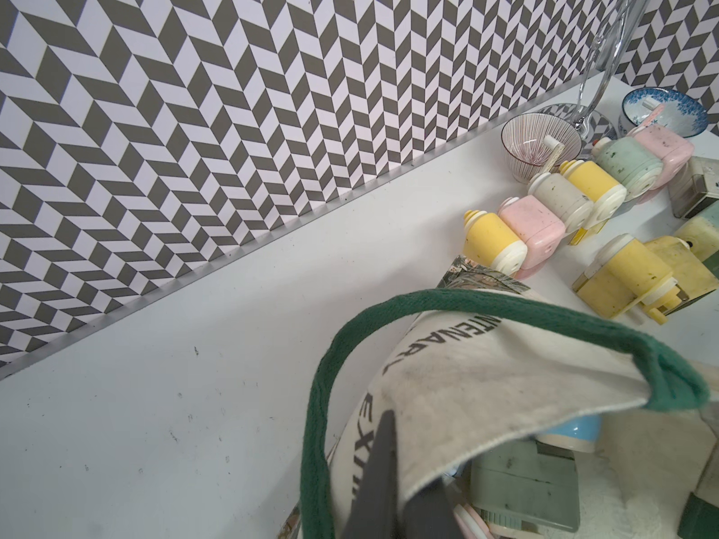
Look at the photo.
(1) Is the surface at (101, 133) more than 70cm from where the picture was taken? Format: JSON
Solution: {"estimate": false}
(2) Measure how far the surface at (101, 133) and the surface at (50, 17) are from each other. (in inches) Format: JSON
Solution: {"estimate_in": 3.5}
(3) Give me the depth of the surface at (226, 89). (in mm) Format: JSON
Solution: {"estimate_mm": 345}
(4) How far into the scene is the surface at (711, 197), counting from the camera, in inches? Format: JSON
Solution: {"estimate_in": 15.9}
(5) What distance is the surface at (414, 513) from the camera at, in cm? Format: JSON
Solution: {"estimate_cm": 5.8}
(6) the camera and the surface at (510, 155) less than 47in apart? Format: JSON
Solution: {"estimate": true}
